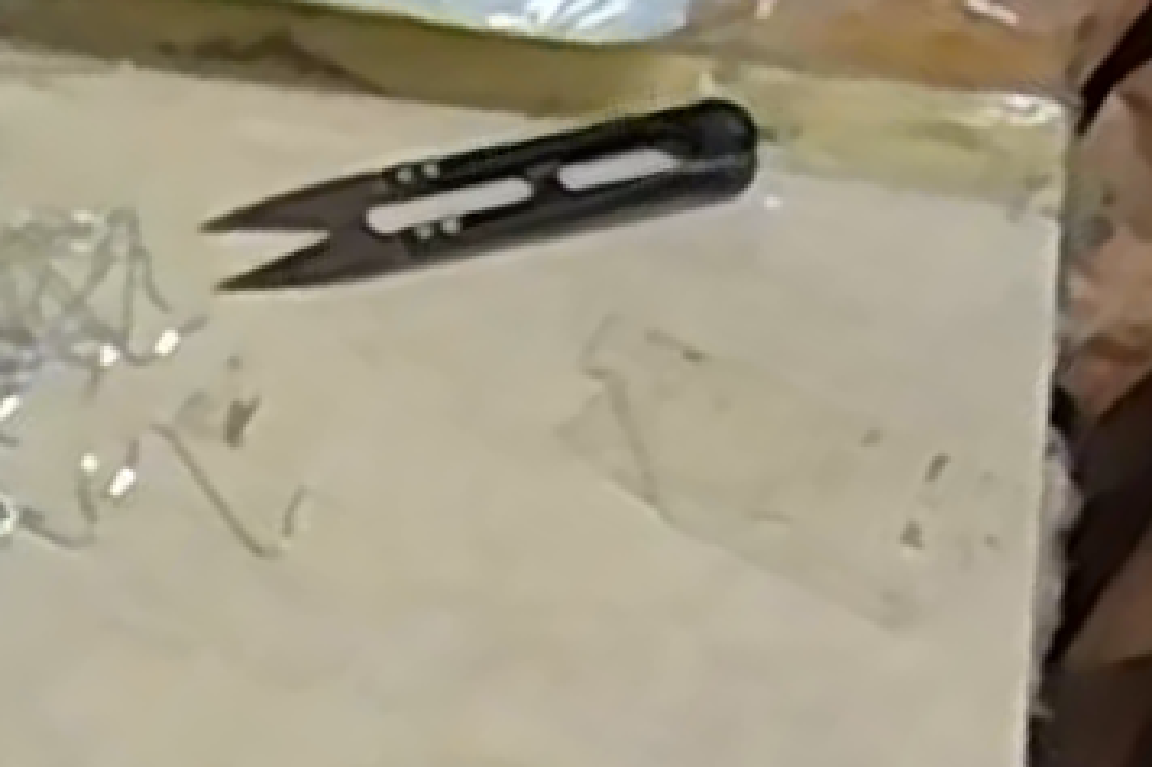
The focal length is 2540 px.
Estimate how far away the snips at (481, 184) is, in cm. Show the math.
Edge pixels: (221, 282), (759, 163)
True span ≈ 10.6 cm
Apparent span = √((759 - 221)² + (282 - 163)²) = 551 px
Distance from the camera = focal length × true span / apparent span = 2540 × 10.6 / 551 = 48.9 cm
